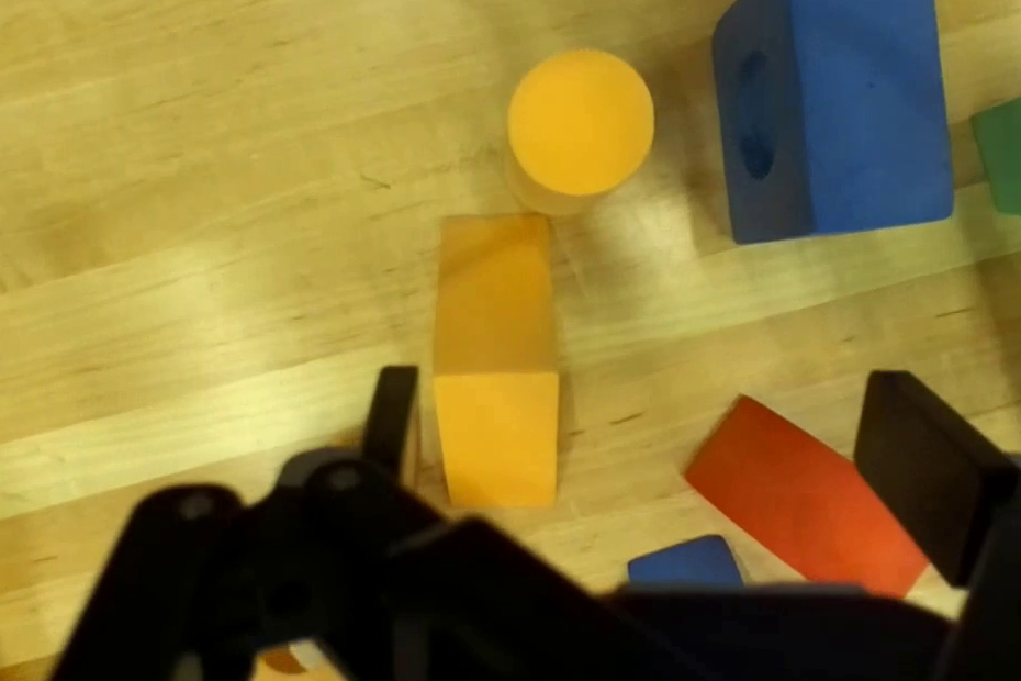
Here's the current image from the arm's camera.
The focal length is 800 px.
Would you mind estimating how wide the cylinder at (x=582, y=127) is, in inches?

about 1.5 inches

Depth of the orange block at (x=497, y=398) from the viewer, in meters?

about 0.241 meters

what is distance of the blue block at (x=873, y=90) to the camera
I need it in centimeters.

about 20.5 centimeters

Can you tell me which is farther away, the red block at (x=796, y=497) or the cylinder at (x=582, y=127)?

the red block

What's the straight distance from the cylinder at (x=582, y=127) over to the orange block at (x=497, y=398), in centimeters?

about 8.4 centimeters

